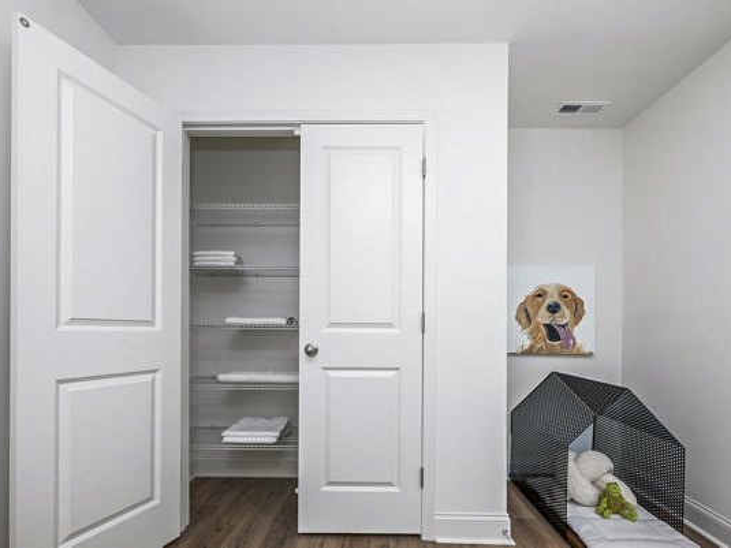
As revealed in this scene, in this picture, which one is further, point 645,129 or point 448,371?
point 645,129

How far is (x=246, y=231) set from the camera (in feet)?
12.2

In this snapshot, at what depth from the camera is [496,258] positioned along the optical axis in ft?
8.60

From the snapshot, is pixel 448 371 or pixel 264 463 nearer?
pixel 448 371

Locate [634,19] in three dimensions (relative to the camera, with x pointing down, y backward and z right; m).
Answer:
(-1.18, -2.39, 1.25)

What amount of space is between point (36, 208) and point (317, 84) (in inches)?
56.5

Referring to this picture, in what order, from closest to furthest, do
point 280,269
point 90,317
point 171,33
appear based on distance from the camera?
point 90,317, point 171,33, point 280,269

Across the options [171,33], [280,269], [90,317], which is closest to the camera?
[90,317]

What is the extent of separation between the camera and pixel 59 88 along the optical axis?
196 centimetres

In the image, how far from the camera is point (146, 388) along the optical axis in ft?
7.77

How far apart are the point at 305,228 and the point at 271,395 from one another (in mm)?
1480

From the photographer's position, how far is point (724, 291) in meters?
2.61

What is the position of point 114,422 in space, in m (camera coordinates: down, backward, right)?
(0.61, -2.18, -1.03)

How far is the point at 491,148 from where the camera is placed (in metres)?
2.64

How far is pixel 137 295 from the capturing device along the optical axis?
7.63ft

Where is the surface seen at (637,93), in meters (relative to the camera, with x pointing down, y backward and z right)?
(-1.11, -3.18, 1.68)

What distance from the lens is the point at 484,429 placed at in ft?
8.55

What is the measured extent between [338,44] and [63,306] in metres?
1.77

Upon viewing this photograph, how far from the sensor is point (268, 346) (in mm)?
3675

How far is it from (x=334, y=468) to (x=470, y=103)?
6.49 ft

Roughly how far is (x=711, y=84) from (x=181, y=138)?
2.79m

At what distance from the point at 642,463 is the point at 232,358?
8.73 ft

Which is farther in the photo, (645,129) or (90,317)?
(645,129)
